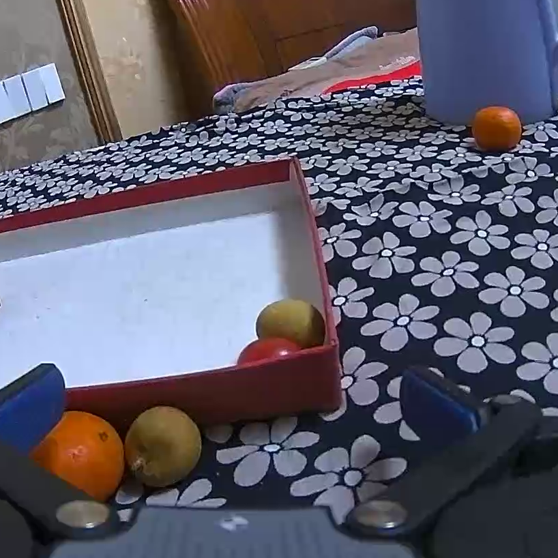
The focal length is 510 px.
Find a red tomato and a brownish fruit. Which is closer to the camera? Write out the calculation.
Red tomato: pixel (268, 352), depth ≈ 19.3 cm
Brownish fruit: pixel (164, 447), depth ≈ 16.9 cm
Comparison: 16.9 < 19.3
Closer to the camera: brownish fruit
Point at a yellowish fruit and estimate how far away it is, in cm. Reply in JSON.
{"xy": [292, 322], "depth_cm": 20.7}
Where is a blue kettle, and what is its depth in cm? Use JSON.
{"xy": [493, 11], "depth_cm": 39.3}
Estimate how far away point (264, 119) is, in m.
0.597
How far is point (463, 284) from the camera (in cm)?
23.5
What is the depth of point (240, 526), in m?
0.056
